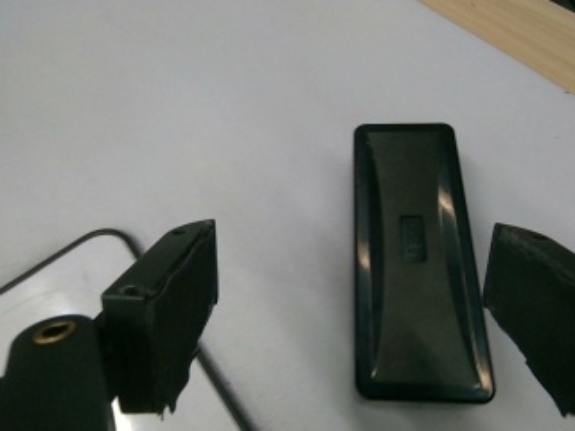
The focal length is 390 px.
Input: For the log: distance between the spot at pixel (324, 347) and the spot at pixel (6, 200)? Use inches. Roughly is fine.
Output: 8 inches.
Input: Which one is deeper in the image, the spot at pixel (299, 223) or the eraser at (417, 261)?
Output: The spot at pixel (299, 223).
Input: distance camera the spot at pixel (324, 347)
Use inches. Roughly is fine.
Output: 7 inches.
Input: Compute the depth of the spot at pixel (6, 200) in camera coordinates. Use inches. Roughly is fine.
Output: 9 inches.
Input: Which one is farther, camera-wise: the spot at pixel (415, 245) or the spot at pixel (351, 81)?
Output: The spot at pixel (351, 81).
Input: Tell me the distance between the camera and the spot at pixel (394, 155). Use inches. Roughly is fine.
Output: 7 inches.
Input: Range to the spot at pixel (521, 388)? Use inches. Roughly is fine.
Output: 6 inches.
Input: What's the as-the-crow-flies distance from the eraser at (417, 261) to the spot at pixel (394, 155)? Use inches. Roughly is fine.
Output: 2 inches.
